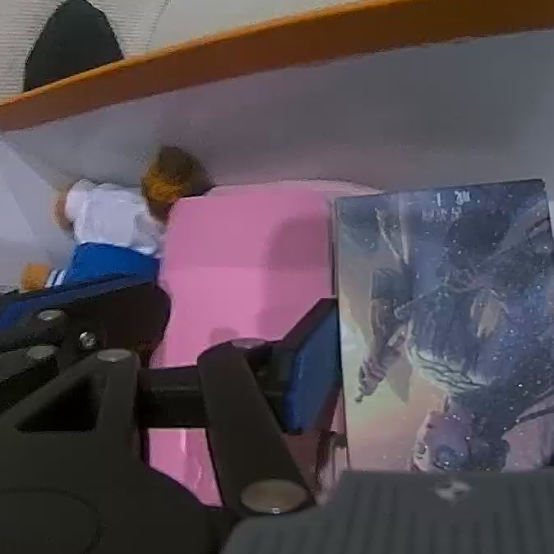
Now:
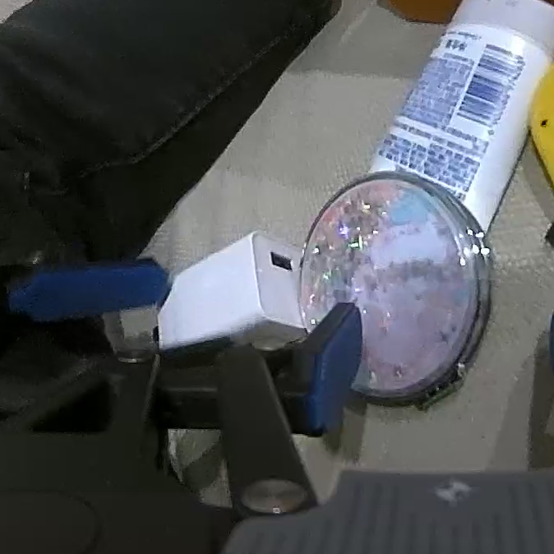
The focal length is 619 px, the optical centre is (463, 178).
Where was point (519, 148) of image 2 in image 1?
out of view
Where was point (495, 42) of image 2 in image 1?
out of view
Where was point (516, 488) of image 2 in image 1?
on the gripper
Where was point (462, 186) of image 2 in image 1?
out of view
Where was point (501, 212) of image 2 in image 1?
out of view
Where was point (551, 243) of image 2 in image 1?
out of view
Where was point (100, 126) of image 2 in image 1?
out of view
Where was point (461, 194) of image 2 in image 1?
out of view
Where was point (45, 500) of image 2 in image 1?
on the gripper
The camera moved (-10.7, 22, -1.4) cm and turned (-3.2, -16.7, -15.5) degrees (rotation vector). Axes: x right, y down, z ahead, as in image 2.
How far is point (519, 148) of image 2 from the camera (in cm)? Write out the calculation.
Same point in image 1: out of view, so can't triangulate
Estimated depth ≈ 18.8 cm
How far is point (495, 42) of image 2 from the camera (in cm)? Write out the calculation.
Same point in image 1: out of view, so can't triangulate
Estimated depth ≈ 18.5 cm
